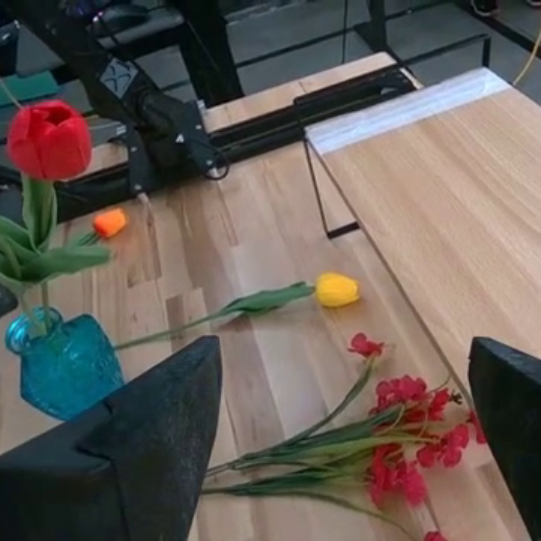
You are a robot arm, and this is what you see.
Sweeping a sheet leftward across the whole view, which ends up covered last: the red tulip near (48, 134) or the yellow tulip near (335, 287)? The red tulip.
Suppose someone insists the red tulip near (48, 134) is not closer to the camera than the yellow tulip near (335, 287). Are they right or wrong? Wrong.
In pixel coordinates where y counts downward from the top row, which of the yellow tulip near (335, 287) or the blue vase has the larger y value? The blue vase.
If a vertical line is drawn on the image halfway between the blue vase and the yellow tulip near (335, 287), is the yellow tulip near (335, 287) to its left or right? Right.
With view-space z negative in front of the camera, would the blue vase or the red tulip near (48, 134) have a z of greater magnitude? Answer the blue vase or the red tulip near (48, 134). The blue vase.
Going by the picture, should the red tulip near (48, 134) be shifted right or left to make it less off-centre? Right.
